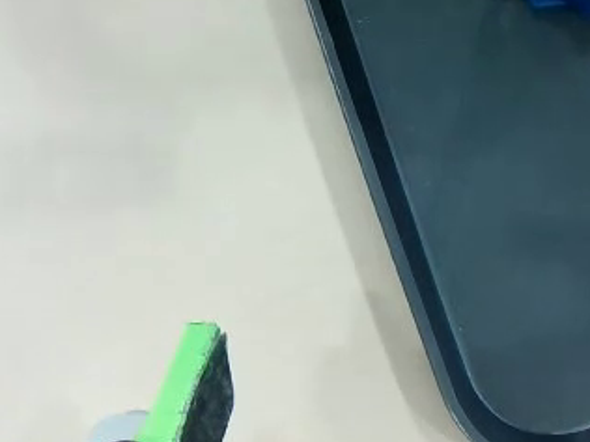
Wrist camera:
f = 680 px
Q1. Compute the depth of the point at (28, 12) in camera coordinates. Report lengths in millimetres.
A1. 244

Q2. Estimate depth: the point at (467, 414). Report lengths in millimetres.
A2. 242

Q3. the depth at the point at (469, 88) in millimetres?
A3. 248

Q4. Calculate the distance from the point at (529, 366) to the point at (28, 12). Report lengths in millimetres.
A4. 242

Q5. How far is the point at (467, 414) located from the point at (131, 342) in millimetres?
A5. 129

